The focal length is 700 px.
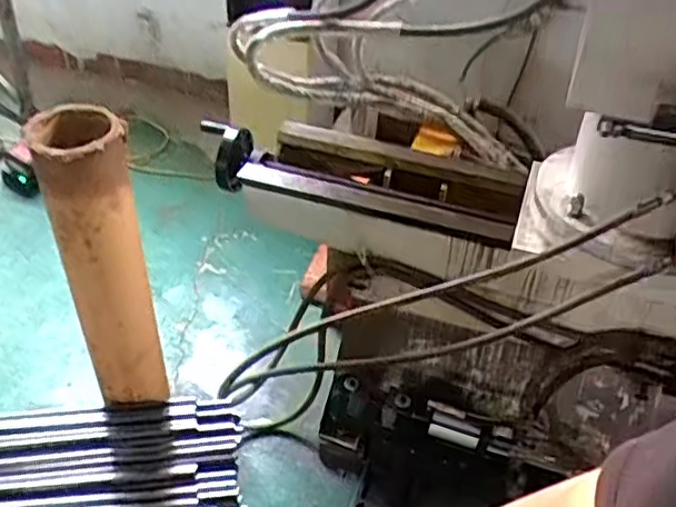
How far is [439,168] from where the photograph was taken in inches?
64.22

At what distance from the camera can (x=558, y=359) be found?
1547mm

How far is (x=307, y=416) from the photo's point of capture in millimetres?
1859

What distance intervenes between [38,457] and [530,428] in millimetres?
1113

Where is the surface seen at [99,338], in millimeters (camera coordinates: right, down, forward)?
(-277, 99, 815)

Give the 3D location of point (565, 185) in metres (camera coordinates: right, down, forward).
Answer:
(0.441, -0.133, 1.363)

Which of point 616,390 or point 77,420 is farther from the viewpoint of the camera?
point 616,390

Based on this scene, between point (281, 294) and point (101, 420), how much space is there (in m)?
1.357

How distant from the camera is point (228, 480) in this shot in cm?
85.9

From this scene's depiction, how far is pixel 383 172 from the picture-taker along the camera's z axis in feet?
5.557

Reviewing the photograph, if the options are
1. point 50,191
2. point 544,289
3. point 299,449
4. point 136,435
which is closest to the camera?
point 50,191

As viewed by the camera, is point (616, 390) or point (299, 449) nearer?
point (616, 390)

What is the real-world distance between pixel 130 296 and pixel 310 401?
1146mm

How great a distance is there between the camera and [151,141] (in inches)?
100.03

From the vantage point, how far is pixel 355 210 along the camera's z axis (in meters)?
1.482

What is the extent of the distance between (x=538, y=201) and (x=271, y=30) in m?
0.747

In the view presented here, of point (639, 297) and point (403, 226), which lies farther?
point (403, 226)

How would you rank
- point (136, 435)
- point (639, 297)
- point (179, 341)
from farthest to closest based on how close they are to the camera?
point (179, 341) > point (639, 297) > point (136, 435)

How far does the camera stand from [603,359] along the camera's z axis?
1477mm

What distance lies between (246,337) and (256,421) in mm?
278

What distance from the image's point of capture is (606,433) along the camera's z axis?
5.141ft

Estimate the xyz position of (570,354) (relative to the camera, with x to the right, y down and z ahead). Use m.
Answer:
(0.500, 0.216, 1.509)

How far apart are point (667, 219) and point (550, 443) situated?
59.1 cm
